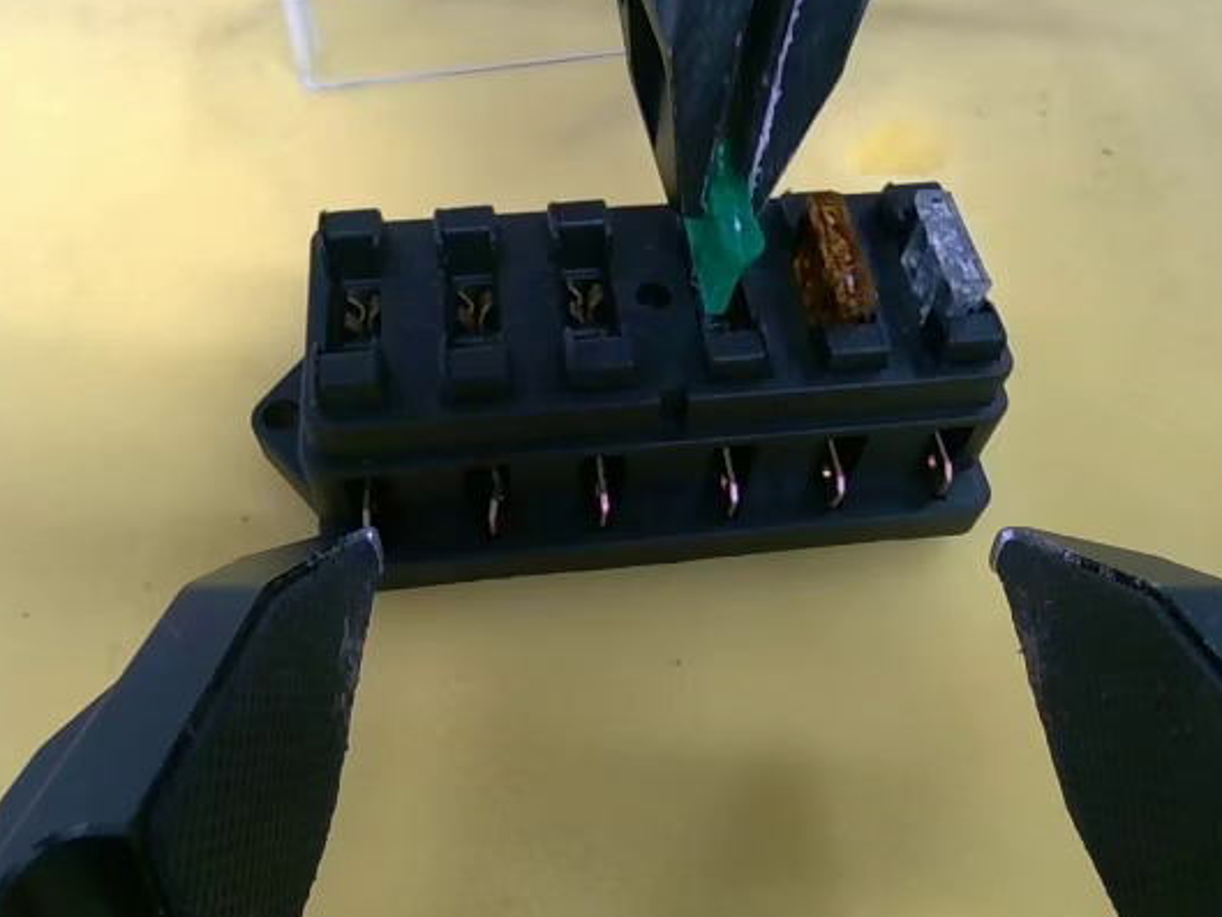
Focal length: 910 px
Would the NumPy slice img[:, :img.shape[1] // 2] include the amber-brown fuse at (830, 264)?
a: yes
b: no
b: no
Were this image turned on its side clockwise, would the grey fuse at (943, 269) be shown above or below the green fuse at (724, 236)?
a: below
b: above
a: below
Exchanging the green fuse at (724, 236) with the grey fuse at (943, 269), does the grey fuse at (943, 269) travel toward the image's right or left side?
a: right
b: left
b: left
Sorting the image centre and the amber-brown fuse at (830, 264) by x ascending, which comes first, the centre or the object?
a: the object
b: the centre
b: the centre
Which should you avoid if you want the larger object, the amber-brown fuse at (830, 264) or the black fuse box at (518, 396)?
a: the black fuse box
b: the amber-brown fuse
b: the amber-brown fuse
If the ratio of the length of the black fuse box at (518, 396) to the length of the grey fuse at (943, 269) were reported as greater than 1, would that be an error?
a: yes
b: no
b: no
